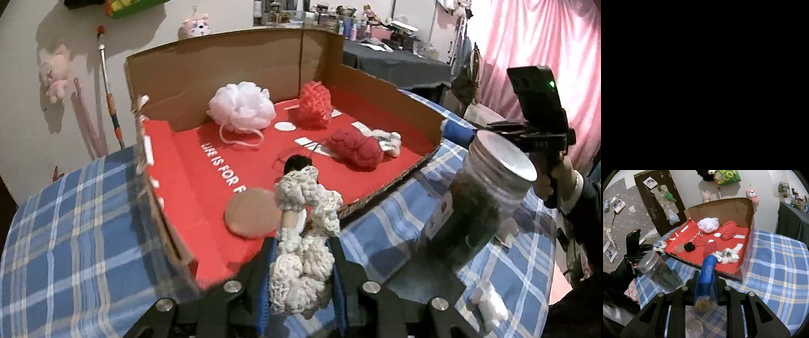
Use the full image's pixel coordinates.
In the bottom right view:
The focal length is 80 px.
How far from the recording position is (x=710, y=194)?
1064mm

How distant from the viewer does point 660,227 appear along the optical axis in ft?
4.069

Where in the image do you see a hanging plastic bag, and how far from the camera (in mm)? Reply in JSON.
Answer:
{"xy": [673, 217], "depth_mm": 1285}

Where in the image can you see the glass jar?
[659,271]

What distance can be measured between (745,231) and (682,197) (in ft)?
5.583

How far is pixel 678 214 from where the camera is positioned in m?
1.503

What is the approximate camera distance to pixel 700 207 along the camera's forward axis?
36.7 cm

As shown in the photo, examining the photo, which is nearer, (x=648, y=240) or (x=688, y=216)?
(x=688, y=216)

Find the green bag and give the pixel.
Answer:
(727, 176)

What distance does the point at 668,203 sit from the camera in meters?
1.201

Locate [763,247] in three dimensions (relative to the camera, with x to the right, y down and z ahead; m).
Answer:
(0.189, -0.018, 0.209)

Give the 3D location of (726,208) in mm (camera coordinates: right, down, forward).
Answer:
(95, -192, 305)

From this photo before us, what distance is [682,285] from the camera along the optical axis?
20.6 cm

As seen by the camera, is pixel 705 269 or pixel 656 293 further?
pixel 656 293

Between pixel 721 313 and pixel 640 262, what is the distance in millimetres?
204

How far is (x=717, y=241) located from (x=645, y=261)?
0.254m

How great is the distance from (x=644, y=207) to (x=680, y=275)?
139.2 cm

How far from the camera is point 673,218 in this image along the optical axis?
50.92 inches

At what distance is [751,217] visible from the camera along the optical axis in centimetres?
26.5

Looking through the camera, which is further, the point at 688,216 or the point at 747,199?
the point at 688,216
